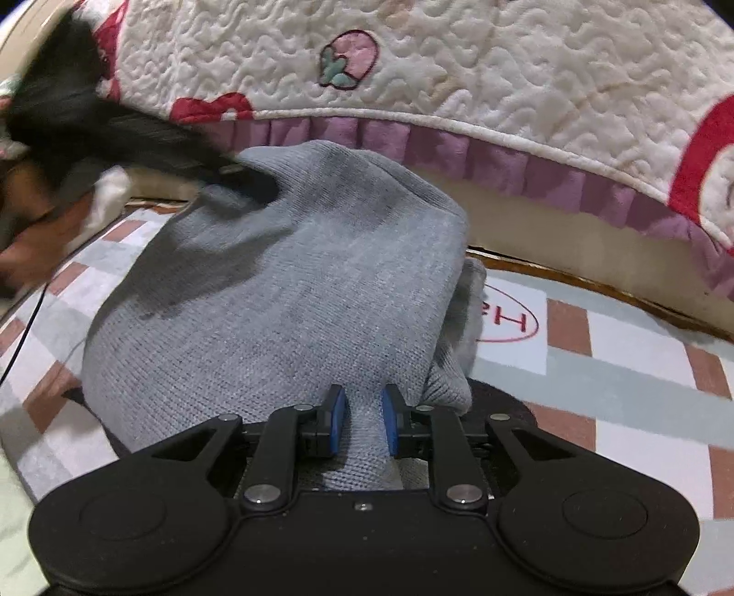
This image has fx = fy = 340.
depth reading for the checked rug at (597, 367) = 9.4 inches
distance camera to the white quilted cover at (505, 69) = 8.8 inches
point (285, 98) distance from viewpoint = 12.7 inches
point (75, 402) or point (350, 101) nearer camera = point (75, 402)
point (605, 368) distance from viewpoint = 9.3 inches
less depth (point (190, 555) vs point (545, 421)) = point (190, 555)
point (319, 195) z-depth = 8.1 inches
